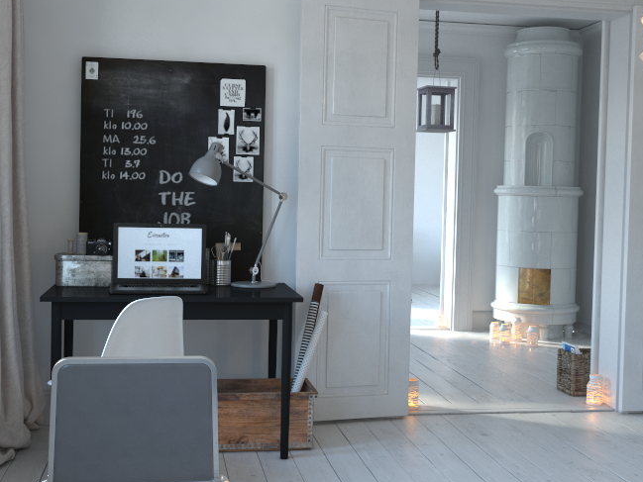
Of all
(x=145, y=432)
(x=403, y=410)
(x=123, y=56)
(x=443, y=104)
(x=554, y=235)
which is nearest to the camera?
(x=145, y=432)

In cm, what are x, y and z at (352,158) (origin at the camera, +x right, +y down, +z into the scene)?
(16, -44, 468)

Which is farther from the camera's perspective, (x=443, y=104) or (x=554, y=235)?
(x=554, y=235)

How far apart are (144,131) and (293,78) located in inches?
33.5

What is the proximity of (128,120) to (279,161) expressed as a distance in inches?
32.6

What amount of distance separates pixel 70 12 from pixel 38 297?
1.49 m

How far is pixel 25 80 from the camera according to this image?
14.7 feet

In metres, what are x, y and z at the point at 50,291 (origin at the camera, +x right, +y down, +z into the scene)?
(-1.24, 0.23, 4.02)

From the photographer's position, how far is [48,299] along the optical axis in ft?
12.5

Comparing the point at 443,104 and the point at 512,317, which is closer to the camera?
the point at 443,104

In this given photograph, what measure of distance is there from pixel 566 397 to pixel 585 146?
3377 mm

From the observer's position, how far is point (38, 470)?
12.6 feet

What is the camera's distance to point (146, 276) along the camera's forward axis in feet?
14.0

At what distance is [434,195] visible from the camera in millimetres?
12188

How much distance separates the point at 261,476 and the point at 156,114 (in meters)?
1.93

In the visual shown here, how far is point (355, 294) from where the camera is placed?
473 centimetres

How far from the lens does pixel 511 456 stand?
4.22 m

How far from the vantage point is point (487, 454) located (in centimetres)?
425

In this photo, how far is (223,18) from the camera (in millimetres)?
4647

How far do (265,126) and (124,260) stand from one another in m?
1.07

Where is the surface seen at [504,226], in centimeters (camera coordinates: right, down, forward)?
(163, -13, 780)

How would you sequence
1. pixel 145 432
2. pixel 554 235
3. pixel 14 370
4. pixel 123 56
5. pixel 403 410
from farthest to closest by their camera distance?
pixel 554 235, pixel 403 410, pixel 123 56, pixel 14 370, pixel 145 432

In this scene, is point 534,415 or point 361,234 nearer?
point 361,234
